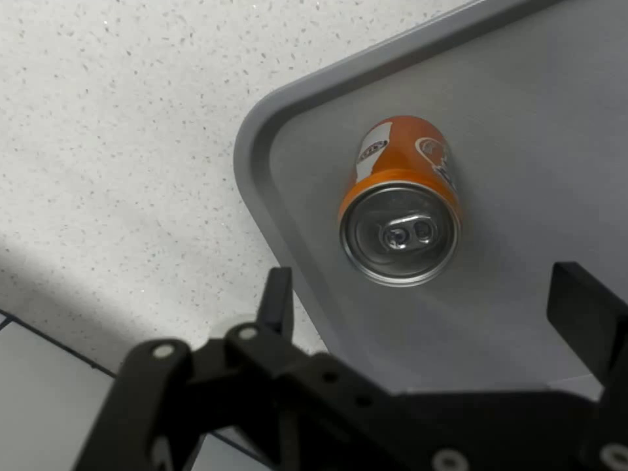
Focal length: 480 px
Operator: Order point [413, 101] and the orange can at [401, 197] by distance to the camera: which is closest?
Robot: The orange can at [401, 197]
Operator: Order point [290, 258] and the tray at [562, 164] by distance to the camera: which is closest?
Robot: The tray at [562, 164]
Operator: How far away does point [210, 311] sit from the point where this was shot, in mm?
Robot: 395 mm
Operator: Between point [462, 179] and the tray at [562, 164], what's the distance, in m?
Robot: 0.059 m
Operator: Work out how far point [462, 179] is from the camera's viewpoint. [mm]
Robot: 299 mm
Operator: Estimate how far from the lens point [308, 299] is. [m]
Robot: 0.351 m
